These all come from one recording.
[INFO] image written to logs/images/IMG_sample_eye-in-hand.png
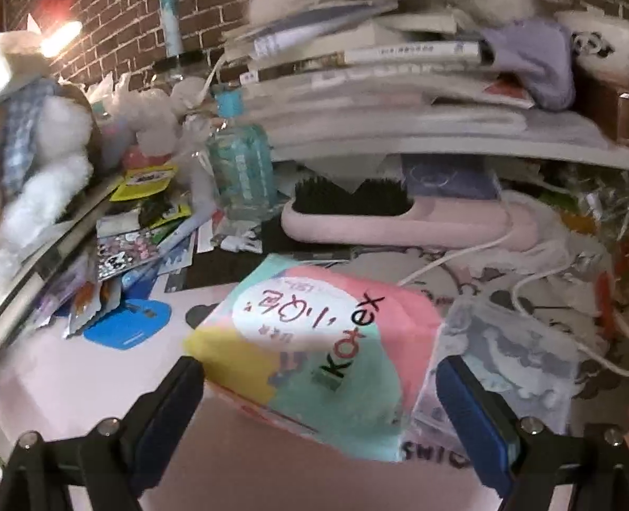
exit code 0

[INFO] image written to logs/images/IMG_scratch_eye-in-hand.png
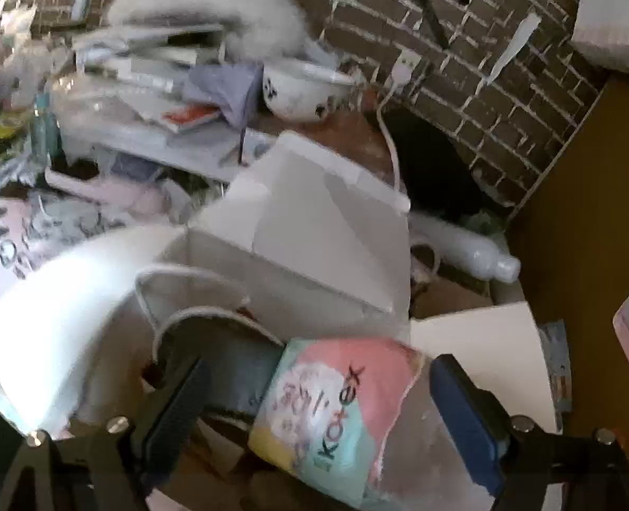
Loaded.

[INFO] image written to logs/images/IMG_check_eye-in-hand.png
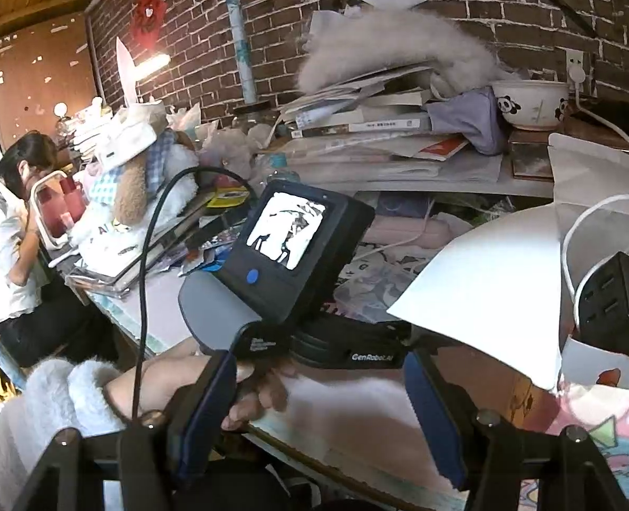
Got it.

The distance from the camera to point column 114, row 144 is 14 inches.
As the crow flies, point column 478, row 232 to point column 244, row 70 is 32 inches.
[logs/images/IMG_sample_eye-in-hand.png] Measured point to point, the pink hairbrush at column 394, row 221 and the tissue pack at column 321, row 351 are 5 inches apart.
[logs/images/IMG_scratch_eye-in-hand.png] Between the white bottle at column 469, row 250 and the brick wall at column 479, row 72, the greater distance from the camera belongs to the brick wall.
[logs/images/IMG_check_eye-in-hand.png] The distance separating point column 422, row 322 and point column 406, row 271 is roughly 10 inches.
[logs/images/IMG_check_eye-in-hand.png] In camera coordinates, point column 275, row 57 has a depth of 30 inches.
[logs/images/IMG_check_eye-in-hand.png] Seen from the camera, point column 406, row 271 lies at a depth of 14 inches.
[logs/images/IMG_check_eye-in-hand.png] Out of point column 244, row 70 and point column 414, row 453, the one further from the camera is point column 244, row 70.
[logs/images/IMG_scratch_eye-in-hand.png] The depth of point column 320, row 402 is 5 inches.
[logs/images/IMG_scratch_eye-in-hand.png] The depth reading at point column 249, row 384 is 6 inches.
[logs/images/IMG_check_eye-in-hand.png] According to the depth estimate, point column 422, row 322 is 5 inches from the camera.
